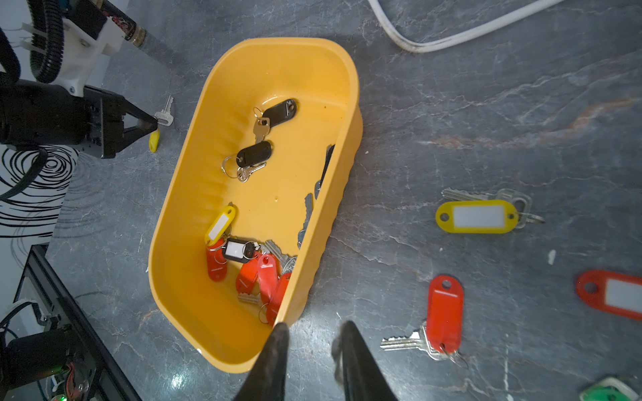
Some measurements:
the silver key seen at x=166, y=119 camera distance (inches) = 14
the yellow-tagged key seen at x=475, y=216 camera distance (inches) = 6
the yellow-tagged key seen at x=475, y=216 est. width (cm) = 2
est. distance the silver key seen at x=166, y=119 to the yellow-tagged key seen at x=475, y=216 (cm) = 43
